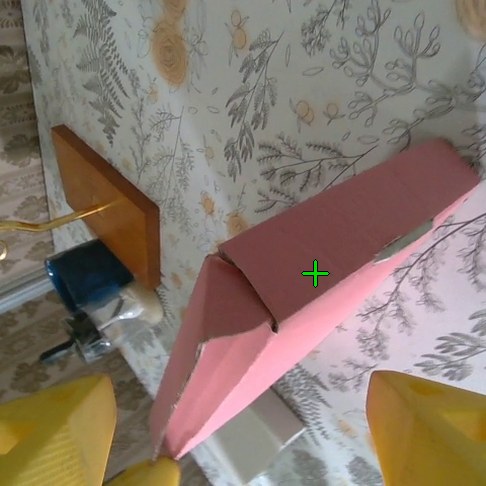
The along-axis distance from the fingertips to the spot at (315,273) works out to 3 cm.
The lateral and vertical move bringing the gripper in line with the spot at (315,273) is 2 cm right and 2 cm up.
